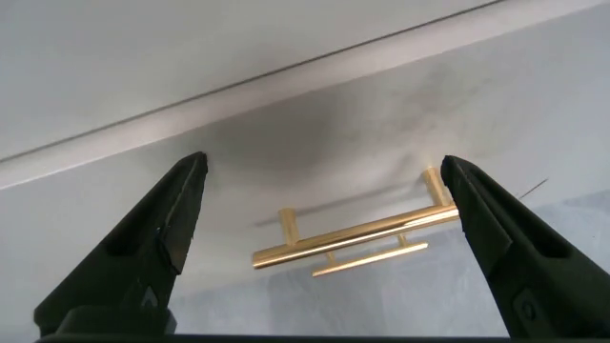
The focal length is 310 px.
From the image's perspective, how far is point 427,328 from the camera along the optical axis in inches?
21.27

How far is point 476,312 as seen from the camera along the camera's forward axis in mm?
530

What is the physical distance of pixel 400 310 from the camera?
552 mm

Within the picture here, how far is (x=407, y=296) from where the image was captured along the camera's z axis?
0.556 meters

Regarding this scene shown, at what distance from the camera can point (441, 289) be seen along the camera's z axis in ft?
1.795

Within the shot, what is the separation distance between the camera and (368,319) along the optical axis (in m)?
0.559

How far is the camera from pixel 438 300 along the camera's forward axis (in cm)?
54.9

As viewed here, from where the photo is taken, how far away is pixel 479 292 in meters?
0.540

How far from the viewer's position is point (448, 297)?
547mm
